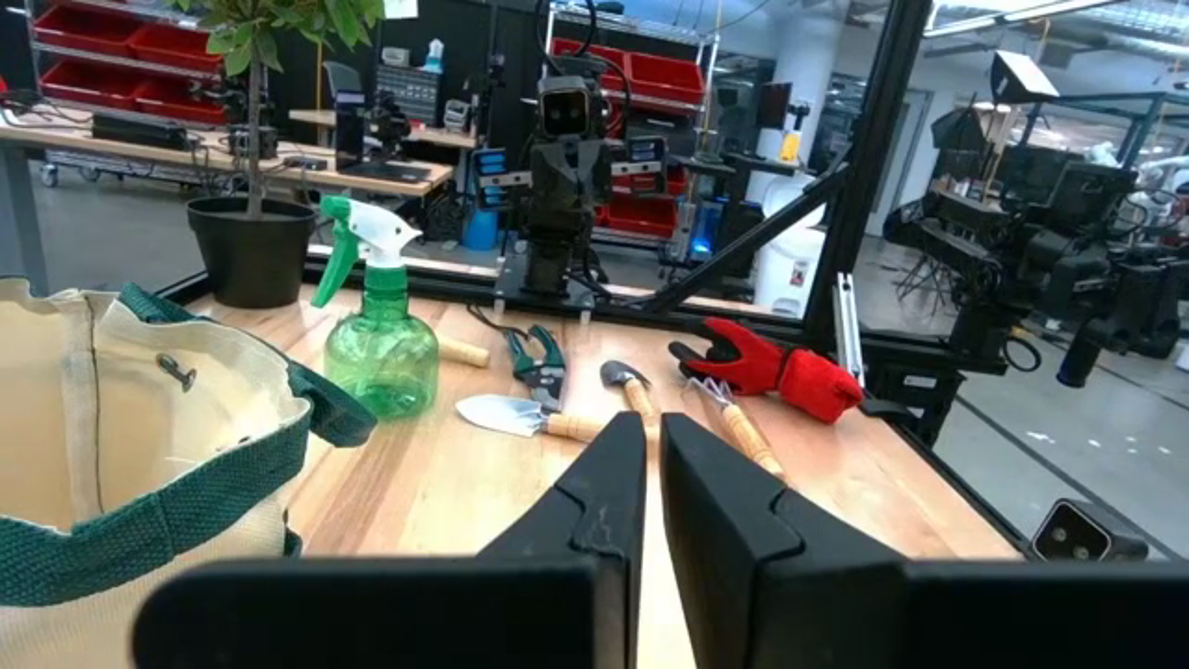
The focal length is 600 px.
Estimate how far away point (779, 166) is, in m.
3.947
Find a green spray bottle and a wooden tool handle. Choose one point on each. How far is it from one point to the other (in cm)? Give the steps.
Green spray bottle: pixel (381, 344), depth ≈ 45.3 cm
Wooden tool handle: pixel (736, 417), depth ≈ 52.4 cm
Gap across the image ≈ 29.1 cm
Depth gap = 52.4 − 45.3 = 7.1 cm
Distance = √(gap across the image² + depth gap²) = √(29.1² + 7.1²) = 30.0 cm
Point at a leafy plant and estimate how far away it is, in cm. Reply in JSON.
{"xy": [246, 47], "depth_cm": 56.1}
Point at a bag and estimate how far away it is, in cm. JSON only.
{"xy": [162, 415], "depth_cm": 25.9}
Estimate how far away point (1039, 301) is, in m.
0.757
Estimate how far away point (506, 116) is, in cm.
467.1
